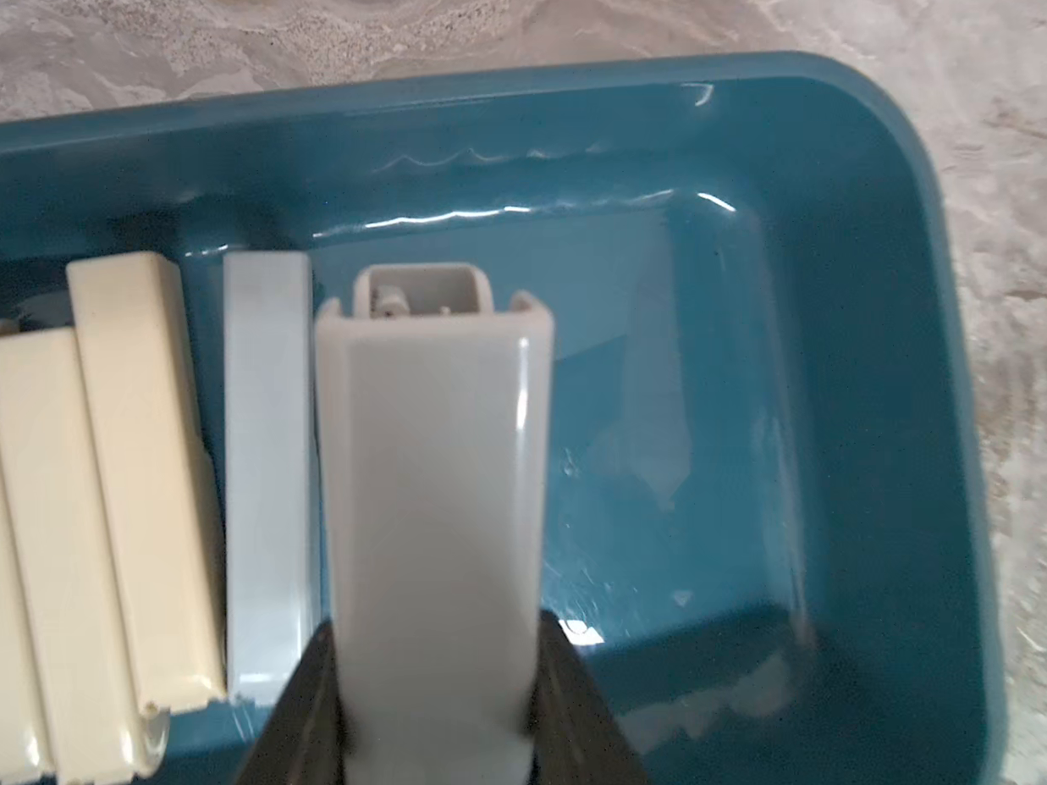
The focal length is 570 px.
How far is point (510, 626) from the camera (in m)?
0.067
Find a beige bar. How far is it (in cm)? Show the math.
Position in the image: (160, 496)
Opposite edges: (120, 254), (195, 708)
Size in pixels = √((195 − 120)² + (708 − 254)²) = 460 px
Real size ≈ 13.4 cm
Depth = focal length × real size ÷ size in pixels = 570 × 13.4 ÷ 460 = 16.6 cm
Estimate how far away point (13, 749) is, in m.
0.168
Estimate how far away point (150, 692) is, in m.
0.175
